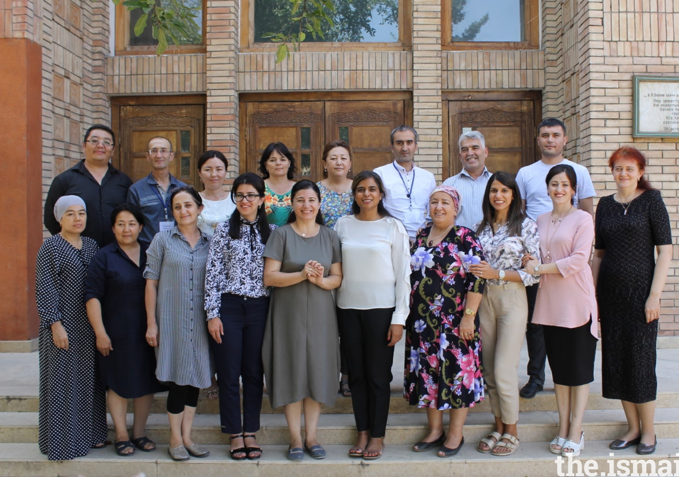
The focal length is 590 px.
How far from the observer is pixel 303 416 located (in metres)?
4.52

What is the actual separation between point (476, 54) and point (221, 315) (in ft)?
16.4

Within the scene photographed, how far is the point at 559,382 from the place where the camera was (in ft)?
13.0

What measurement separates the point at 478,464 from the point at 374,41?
211 inches

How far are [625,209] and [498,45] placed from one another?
4017 millimetres

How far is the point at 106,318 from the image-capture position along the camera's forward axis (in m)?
4.01

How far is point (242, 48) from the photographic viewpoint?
741 centimetres

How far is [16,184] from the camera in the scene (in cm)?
619

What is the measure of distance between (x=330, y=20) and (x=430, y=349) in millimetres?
2477

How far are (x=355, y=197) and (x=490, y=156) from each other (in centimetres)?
374

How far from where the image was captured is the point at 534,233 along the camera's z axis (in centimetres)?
396

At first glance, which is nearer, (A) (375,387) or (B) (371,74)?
(A) (375,387)

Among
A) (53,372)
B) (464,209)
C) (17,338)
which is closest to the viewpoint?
(53,372)

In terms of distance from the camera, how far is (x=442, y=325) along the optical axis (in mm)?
3884

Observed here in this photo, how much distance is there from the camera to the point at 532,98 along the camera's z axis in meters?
7.32

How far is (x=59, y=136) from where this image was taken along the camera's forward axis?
22.4 ft

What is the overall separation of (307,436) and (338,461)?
0.27 metres

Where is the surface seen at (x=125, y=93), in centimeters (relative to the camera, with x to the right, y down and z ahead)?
(-268, -181, 743)

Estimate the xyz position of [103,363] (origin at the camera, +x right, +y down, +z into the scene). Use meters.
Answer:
(-1.60, 0.85, 4.04)

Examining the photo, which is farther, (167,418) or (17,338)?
(17,338)

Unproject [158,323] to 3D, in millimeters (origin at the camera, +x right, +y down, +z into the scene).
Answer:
(-1193, 562, 3924)

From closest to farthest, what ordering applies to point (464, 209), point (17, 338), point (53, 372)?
point (53, 372) < point (464, 209) < point (17, 338)

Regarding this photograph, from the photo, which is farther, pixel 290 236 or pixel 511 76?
pixel 511 76
